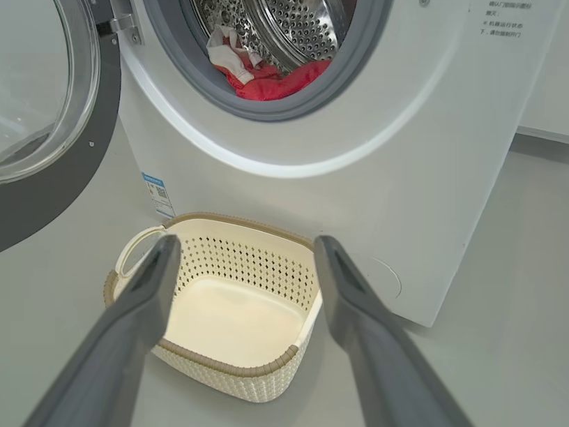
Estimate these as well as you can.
Okay, the spot at <192, 63> versus the spot at <196, 355>: which one's closer to the camera? Answer in JSON.
Answer:
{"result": "spot at <196, 355>"}
Please estimate how far the spot at <469, 166> lies from the spot at <141, 107>. (Unit: inches) Answer in JSON.
Answer:
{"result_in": 18.9}
How far away from the viewer does the spot at <469, 166> sit? (Unit: inches) Answer in JSON.
Answer:
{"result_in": 15.2}
depth from camera for the spot at <114, 43>
(Unit: inches) Answer in JSON.
Answer:
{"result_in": 18.7}
Work out whether the spot at <141, 107> or the spot at <342, 418> is the more distant one. Answer in JSON.
Answer:
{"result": "spot at <141, 107>"}
I want to know how far the spot at <371, 105> is from the camera. (Unit: inches) Answer in JSON.
Answer:
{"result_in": 16.1}
